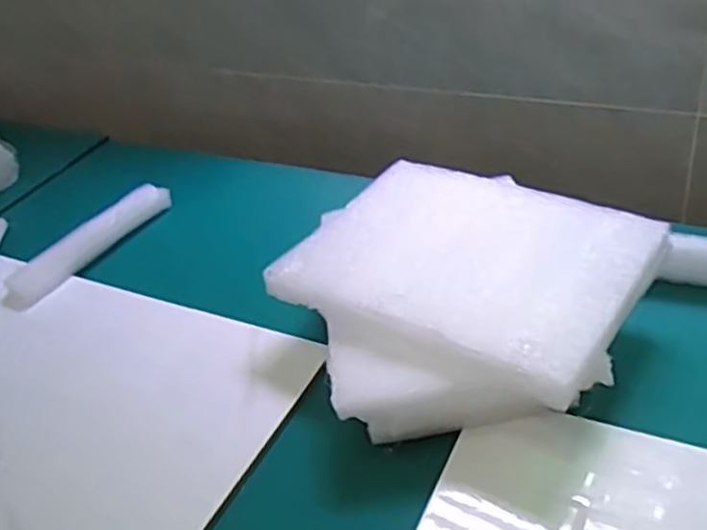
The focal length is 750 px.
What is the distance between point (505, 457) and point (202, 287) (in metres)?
0.76

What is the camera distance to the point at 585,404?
1.683 feet

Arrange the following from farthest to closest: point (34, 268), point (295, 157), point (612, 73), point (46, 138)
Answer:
point (295, 157), point (46, 138), point (612, 73), point (34, 268)

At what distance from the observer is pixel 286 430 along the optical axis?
0.53 m

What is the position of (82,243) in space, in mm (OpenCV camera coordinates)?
(-272, -22, 748)

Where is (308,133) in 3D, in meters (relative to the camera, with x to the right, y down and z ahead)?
(-0.065, -0.189, 1.070)

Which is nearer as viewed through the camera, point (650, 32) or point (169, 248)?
point (650, 32)

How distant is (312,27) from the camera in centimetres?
94.1

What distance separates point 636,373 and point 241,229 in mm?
739

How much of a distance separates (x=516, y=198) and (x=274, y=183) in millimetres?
631

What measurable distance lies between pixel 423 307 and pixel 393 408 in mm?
71

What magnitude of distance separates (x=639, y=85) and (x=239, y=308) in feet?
2.22

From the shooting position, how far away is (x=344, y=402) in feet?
1.60

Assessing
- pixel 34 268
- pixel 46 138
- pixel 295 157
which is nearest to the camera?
pixel 34 268

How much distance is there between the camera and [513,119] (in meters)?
0.88

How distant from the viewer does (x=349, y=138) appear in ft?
3.46

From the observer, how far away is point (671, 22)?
2.394 feet

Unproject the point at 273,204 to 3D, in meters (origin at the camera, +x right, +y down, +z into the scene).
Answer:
(-0.127, -0.096, 1.182)

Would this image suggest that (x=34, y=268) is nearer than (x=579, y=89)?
Yes

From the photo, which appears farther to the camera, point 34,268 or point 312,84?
point 312,84

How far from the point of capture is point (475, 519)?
458mm

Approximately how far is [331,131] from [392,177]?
1.364 feet

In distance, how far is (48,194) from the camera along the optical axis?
0.95 m
